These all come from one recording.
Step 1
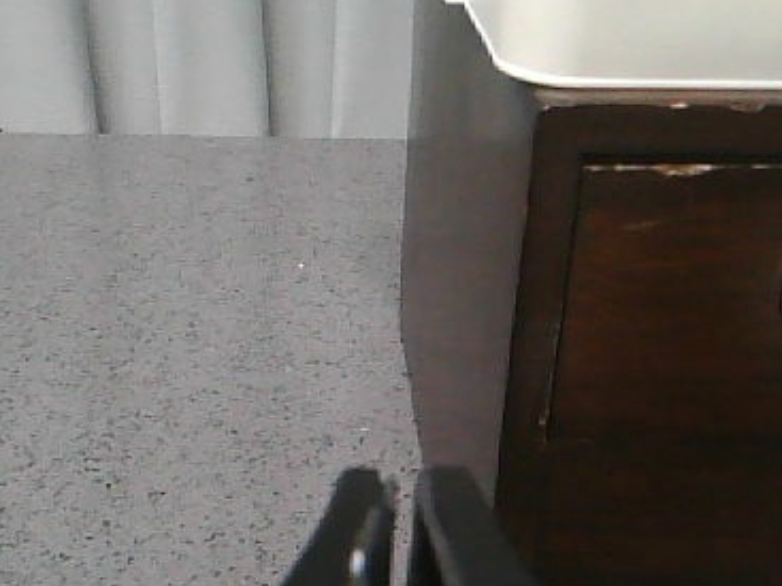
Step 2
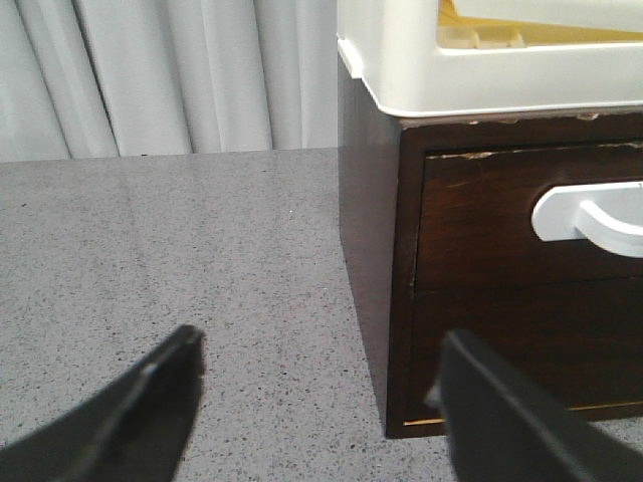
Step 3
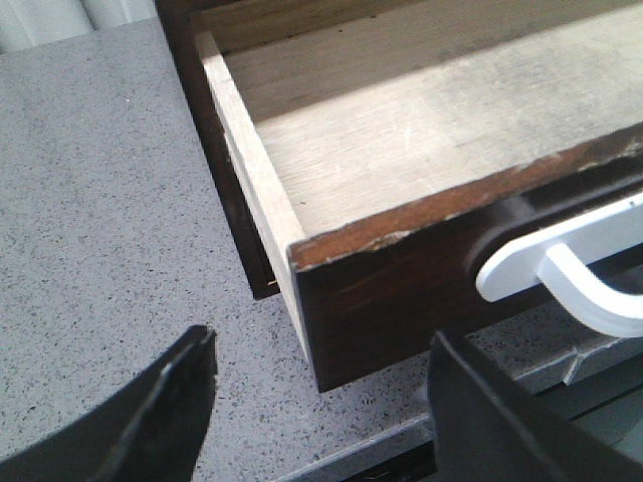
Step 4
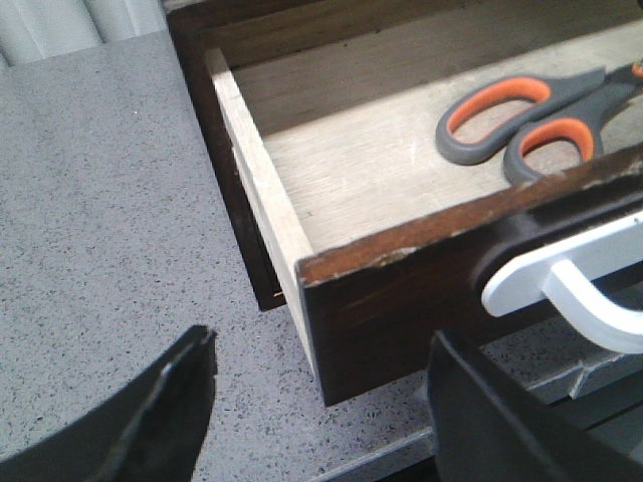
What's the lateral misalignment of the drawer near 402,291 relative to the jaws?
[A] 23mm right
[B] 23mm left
[A]
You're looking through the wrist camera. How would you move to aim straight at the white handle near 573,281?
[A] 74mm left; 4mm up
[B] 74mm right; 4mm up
[B]
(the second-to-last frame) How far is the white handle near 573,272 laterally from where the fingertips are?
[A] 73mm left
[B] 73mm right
[B]
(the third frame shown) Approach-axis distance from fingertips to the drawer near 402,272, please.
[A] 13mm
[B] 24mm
[B]
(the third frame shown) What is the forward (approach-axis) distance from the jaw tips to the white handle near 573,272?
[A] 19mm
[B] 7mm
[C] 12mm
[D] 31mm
[D]
